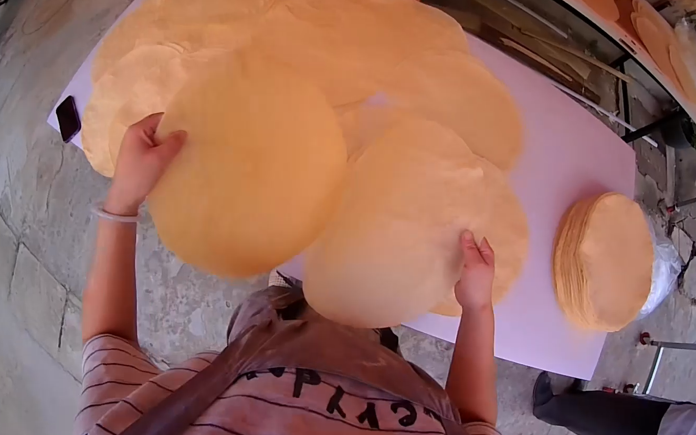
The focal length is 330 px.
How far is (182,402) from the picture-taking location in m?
0.191

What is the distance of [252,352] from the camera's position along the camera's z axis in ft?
0.924

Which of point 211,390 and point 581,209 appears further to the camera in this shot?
point 581,209

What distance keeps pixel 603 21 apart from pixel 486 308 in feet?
4.602

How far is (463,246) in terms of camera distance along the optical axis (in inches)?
17.34

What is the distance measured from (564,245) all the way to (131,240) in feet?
2.830

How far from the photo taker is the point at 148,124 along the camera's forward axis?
0.990ft

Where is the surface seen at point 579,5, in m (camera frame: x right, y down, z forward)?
(0.968, -0.875, 0.868)

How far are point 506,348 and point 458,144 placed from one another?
1.806ft

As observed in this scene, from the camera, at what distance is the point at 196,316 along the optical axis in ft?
4.222

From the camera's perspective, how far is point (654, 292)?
968 millimetres

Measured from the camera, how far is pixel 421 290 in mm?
455

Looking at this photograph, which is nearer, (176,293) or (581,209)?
(581,209)

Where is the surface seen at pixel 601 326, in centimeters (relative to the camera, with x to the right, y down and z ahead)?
(63.3, 29.2, 59.9)

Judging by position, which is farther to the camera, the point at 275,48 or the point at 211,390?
the point at 275,48

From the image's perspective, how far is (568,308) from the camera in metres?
0.641

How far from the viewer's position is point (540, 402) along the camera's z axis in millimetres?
1313

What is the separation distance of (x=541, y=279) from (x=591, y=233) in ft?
0.645

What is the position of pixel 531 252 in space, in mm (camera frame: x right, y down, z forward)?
(480, 99, 751)

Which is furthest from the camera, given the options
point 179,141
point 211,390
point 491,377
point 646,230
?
point 646,230

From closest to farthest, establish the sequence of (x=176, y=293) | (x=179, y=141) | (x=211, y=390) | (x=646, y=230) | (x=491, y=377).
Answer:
1. (x=211, y=390)
2. (x=179, y=141)
3. (x=491, y=377)
4. (x=646, y=230)
5. (x=176, y=293)

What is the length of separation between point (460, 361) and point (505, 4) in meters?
2.236

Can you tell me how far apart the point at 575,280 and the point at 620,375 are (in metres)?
1.870
